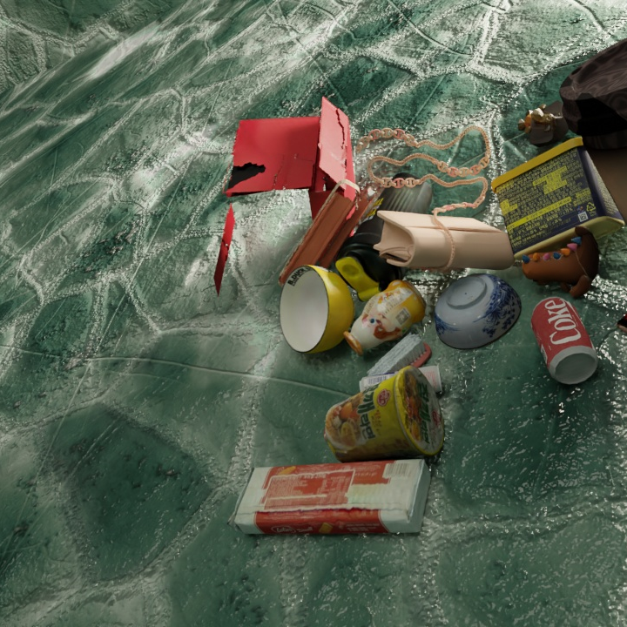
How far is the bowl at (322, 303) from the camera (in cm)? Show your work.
Edge pixels: (317, 265), (317, 352)
Real size parallel to the image plane ≈ 11.7 cm
Size in pixels = 352 - 265 = 87 px
Focal length ≈ 800 px
Distance = focal length * real size / size in pixels = 800 * 11.7 / 87 = 107.6 cm
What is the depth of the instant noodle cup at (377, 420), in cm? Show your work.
Edge pixels: (324, 421), (443, 421)
Real size parallel to the image plane ≈ 13.1 cm
Size in pixels = 443 - 324 = 119 px
Distance = focal length * real size / size in pixels = 800 * 13.1 / 119 = 88.1 cm
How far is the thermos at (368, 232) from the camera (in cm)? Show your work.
Edge pixels: (426, 182), (353, 289)
Real size parallel to the image plane ≈ 18.4 cm
Size in pixels = sqrt((426 - 353)^2 + (289 - 182)^2) = 130 px
Distance = focal length * real size / size in pixels = 800 * 18.4 / 130 = 113.2 cm
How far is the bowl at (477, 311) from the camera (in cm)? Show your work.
Edge pixels: (434, 311), (521, 311)
Real size parallel to the image plane ≈ 10.7 cm
Size in pixels = 521 - 434 = 87 px
Distance = focal length * real size / size in pixels = 800 * 10.7 / 87 = 98.4 cm
